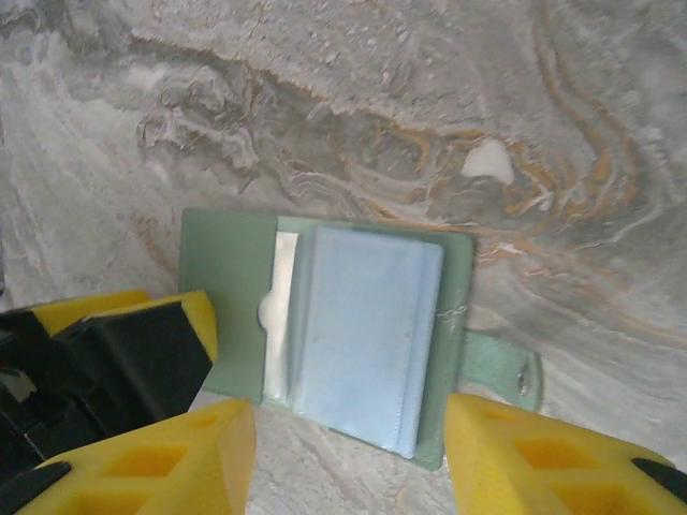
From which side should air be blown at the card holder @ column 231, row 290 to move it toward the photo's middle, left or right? left
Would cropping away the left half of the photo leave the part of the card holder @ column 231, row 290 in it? no
